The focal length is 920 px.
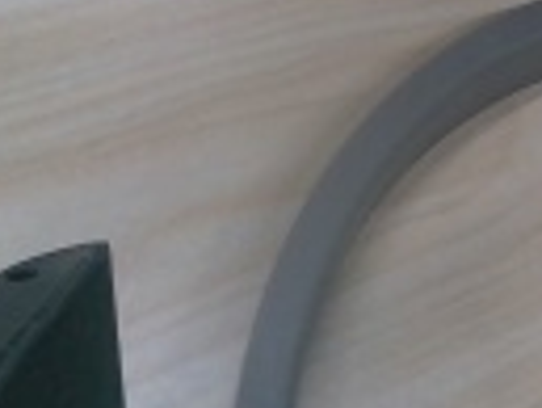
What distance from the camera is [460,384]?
144 millimetres

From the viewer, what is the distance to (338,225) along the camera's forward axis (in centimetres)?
14.8

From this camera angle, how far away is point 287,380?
0.13 meters

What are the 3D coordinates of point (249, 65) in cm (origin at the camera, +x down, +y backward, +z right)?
(-2.5, -17.0, -0.3)

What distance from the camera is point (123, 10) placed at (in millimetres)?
172

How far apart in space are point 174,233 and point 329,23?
5.5 cm

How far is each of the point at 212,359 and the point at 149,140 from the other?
0.134 ft

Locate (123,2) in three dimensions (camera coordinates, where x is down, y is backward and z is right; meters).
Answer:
(-0.037, -0.174, -0.027)

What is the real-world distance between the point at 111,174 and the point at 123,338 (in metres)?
0.03

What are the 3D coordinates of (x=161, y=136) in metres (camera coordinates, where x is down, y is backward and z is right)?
(-0.011, -0.160, -0.018)

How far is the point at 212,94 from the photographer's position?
0.544 ft

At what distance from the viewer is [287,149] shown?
0.532ft

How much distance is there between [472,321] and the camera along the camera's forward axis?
0.15m

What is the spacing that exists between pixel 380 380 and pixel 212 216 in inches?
1.53

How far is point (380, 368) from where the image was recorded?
0.14 m

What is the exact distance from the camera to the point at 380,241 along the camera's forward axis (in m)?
0.15
